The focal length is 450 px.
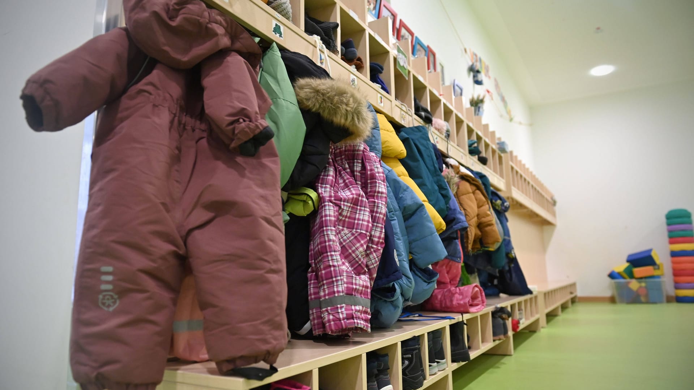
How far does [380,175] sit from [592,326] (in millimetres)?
3722

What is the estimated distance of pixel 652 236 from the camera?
7.31 metres

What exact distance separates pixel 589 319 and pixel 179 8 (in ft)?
17.3

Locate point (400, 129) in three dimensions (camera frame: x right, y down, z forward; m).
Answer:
(0.30, -0.37, 2.51)

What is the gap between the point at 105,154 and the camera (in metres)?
0.95

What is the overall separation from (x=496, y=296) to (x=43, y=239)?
3310 mm

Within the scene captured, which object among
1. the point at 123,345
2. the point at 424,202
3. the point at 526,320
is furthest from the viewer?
the point at 526,320

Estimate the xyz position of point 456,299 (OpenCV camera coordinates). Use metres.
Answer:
(0.57, 0.54, 2.31)

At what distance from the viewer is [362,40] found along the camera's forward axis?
2203 mm

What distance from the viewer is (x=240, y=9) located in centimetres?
134

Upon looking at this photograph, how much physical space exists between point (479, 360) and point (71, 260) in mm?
2530

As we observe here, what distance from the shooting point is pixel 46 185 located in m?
1.16

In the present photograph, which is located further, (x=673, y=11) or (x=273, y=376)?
(x=673, y=11)

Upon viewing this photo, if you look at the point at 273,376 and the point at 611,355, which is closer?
the point at 273,376

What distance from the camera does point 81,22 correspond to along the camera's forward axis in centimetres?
122

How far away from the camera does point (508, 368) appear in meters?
2.63

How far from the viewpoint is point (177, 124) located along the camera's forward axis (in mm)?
1068

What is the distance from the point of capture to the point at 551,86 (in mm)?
7809

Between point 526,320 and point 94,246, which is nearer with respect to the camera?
point 94,246

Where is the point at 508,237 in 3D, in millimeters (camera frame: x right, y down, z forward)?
(1368, 361, 3803)

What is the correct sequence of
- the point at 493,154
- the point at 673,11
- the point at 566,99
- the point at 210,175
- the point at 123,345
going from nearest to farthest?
the point at 123,345, the point at 210,175, the point at 493,154, the point at 673,11, the point at 566,99

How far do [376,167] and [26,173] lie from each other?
1.07m

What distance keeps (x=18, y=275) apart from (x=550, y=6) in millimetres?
5968
